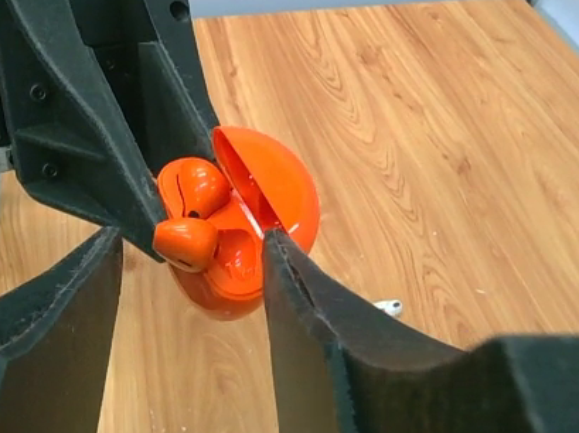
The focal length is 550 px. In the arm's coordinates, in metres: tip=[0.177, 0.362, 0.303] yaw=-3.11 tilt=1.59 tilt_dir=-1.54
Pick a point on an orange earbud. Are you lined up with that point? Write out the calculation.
Orange earbud: at (183, 241)
Going straight down, the gripper lands at: (191, 242)
Gap right in the image ≈ -0.002 m
Gap up in the image ≈ -0.001 m
Image right, in the arm's axes = (cos(yaw), sin(yaw)) = (cos(-3.11), sin(-3.11)) = (-1.000, -0.032)
Image up, in the arm's axes = (-sin(yaw), cos(yaw)) = (0.032, -1.000)
Move = gap right · image right + gap up · image up = -0.002 · (-1.000, -0.032) + (-0.001) · (0.032, -1.000) = (0.002, 0.001) m
New position = tip + move = (0.177, 0.362) + (0.002, 0.001) = (0.179, 0.363) m
Length of the move = √(0.002² + 0.001²) = 0.002 m
Lined up (within 0.02 m)? 0.002 < 0.02, so yes
